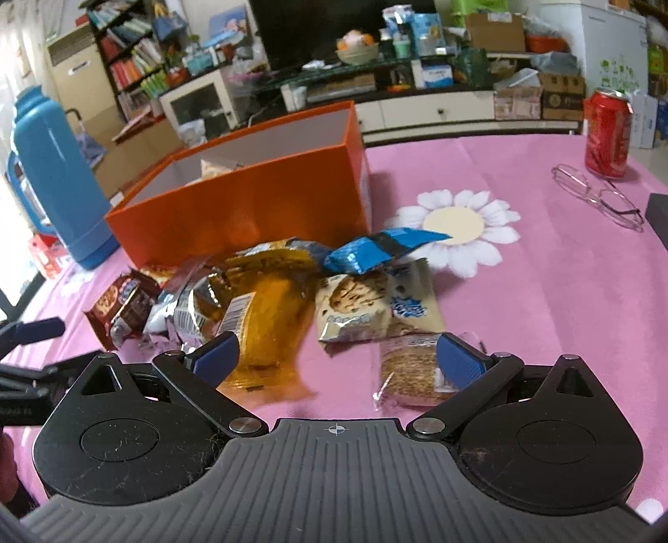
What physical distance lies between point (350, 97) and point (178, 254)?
4.466ft

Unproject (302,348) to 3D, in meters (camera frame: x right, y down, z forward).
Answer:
(-0.027, 0.063, 0.217)

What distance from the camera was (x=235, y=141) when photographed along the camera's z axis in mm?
381

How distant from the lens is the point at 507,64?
1160 mm

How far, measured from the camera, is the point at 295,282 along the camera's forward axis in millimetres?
238

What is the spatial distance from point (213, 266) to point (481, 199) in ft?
0.89

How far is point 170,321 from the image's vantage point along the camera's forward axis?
0.705 feet

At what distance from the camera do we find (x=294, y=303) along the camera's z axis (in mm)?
231

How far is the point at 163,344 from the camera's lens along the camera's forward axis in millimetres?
225

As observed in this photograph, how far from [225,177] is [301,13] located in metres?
1.70

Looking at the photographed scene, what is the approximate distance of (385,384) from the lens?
0.542ft

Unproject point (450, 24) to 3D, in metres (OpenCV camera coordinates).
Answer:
(0.646, -1.381, 1.360)

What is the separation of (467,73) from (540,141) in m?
1.06

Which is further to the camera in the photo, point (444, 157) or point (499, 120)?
point (499, 120)

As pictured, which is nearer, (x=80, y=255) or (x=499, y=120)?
(x=80, y=255)

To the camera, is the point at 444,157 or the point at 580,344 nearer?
the point at 580,344

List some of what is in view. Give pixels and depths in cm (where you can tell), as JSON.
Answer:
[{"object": "blue wrapper", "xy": [376, 251], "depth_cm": 20.6}, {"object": "red can", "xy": [608, 134]}, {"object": "beige cookie pack", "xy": [363, 309], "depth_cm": 20.9}, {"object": "clear-wrapped sesame cracker", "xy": [407, 372]}, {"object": "orange-wrapped cake", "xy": [267, 330], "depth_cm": 19.7}]

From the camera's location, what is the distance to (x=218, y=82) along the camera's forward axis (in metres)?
1.43
